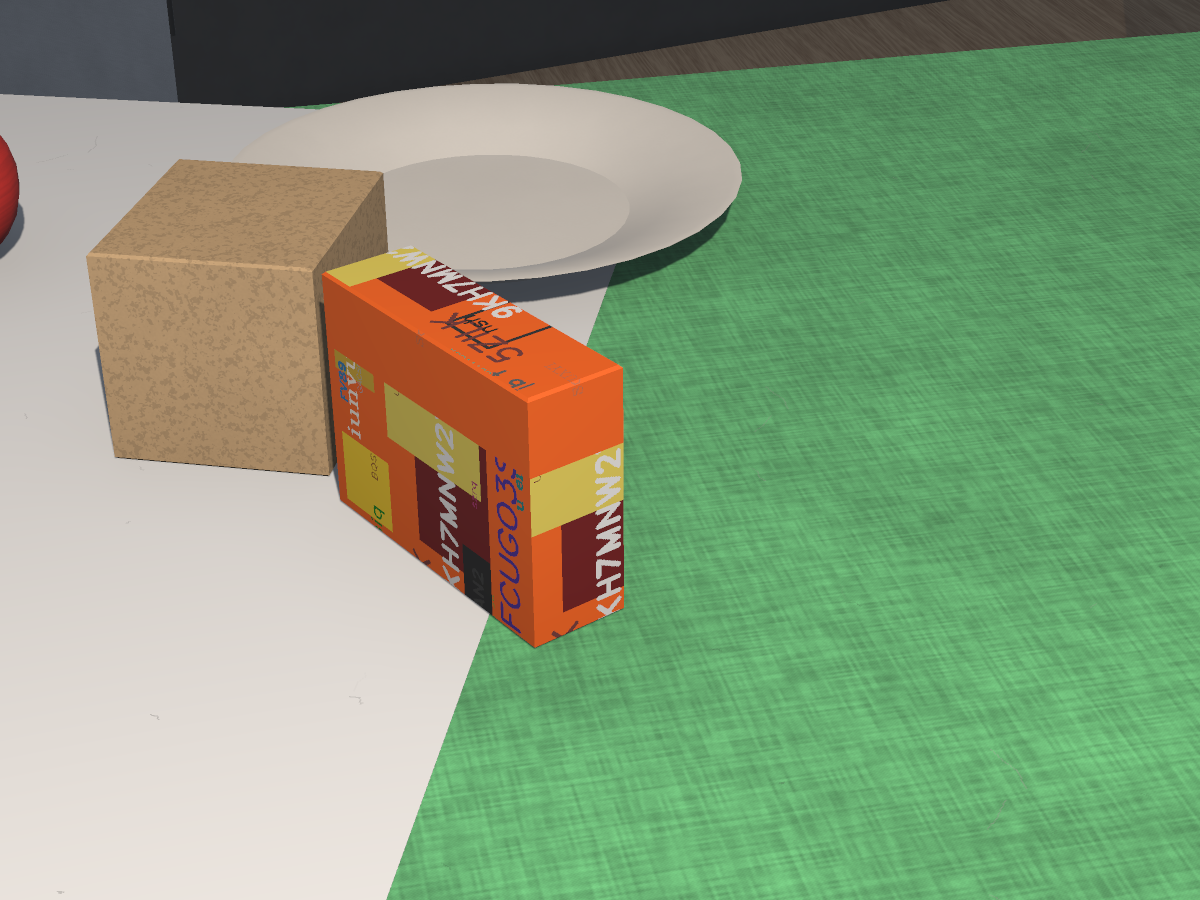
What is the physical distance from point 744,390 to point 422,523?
0.444 ft

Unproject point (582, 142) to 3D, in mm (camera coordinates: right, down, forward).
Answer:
(-7, -118, 798)

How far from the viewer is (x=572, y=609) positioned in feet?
1.714

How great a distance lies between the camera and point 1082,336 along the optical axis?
2.196 feet

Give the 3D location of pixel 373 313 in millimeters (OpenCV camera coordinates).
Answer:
(-58, -35, 532)

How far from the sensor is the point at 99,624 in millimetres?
531

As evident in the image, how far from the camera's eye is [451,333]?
1.690 ft

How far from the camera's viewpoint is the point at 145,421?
597 millimetres

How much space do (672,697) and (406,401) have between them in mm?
103

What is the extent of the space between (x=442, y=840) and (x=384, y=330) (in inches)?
5.47

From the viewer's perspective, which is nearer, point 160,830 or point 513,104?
point 160,830

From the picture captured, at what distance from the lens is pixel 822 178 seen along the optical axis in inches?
31.00

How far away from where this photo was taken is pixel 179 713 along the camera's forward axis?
49.8cm

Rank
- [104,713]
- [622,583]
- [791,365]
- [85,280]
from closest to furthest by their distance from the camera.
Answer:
[104,713] < [622,583] < [791,365] < [85,280]

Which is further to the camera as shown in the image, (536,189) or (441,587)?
(536,189)

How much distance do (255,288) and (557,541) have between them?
122 millimetres

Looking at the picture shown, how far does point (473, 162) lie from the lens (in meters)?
0.793

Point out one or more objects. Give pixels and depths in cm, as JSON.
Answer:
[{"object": "box", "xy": [479, 440], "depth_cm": 50.8}]
